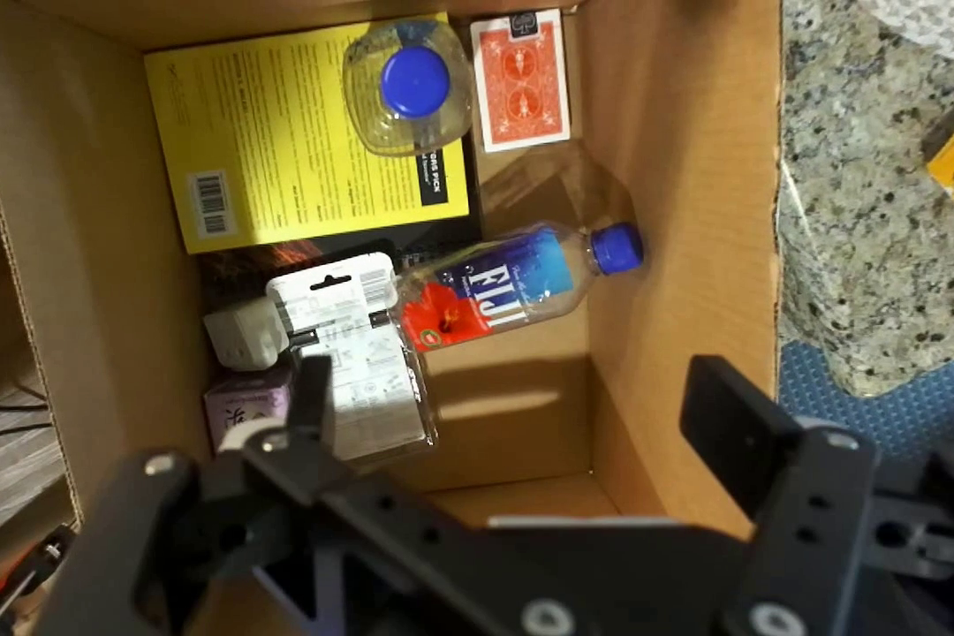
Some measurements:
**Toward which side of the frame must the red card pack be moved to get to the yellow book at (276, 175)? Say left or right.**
left

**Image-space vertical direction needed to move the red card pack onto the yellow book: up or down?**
down

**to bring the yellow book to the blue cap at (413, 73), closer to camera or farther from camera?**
closer

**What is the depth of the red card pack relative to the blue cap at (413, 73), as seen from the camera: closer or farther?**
farther

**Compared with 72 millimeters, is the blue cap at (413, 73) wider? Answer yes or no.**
No

